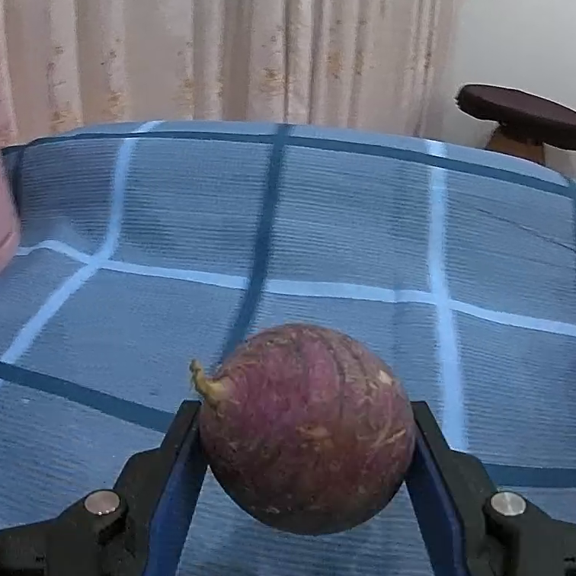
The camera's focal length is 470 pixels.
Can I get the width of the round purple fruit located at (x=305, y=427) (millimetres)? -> 43 millimeters
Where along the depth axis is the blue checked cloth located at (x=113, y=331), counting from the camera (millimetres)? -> 222 millimeters
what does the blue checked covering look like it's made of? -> woven fabric
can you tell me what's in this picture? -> a gripper is holding a round purple fruit or vegetable with a short stem over a blue checked cloth, with pale patterned curtains behind.
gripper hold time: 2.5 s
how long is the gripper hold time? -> 2.5 s
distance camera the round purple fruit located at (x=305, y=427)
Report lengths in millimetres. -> 84 millimeters
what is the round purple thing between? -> the two gripper fingers
